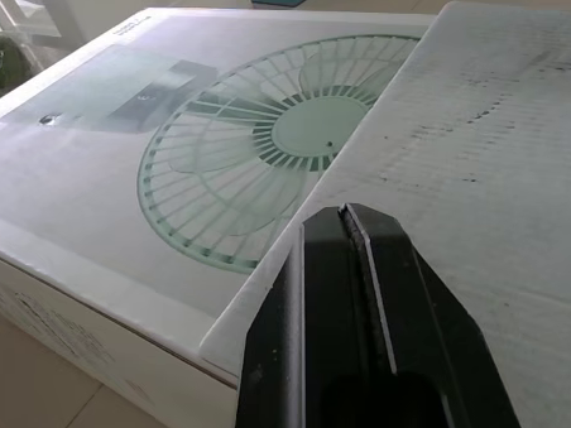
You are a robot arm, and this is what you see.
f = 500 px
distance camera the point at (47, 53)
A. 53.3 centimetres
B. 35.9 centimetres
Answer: B
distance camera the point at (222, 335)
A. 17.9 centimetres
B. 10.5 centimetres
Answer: B
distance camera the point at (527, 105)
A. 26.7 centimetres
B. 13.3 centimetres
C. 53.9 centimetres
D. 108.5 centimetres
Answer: B
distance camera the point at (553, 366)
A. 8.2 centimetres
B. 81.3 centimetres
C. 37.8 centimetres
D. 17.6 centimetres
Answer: A
